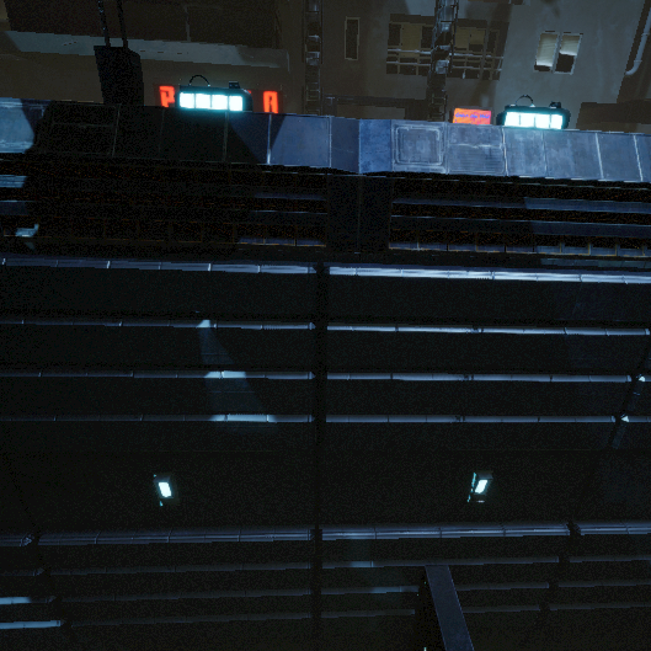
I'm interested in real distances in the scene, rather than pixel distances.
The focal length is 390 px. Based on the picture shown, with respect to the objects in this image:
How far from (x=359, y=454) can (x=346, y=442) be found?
0.62 metres

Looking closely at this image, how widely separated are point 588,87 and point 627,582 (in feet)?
59.5

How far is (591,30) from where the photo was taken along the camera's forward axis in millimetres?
15546

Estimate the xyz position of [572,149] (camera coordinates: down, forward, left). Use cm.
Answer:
(-286, 636, -405)

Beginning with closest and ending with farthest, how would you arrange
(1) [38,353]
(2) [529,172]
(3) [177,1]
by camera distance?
(2) [529,172]
(1) [38,353]
(3) [177,1]

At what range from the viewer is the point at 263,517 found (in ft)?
28.0

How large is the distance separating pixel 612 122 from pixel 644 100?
1.92 meters

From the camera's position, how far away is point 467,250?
6555 millimetres

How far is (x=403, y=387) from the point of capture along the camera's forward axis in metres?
7.05

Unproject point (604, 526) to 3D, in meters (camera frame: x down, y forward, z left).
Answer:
(4.75, 8.69, -6.61)

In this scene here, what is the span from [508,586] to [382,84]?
58.5 ft

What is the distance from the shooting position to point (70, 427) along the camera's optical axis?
7.33 m

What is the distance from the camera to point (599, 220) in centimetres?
660

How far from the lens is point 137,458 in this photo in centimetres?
787

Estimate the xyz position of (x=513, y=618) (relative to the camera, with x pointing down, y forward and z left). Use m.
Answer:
(7.76, 9.74, -4.98)

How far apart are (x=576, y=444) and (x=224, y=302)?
7346 mm

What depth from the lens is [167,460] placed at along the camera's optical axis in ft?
25.9

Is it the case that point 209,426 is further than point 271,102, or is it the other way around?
point 271,102

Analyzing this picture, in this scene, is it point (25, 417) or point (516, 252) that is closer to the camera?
point (516, 252)

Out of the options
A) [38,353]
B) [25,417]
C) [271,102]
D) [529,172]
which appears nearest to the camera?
[529,172]

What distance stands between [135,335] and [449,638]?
827cm

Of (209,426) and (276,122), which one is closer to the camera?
(276,122)

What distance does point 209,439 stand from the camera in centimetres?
746
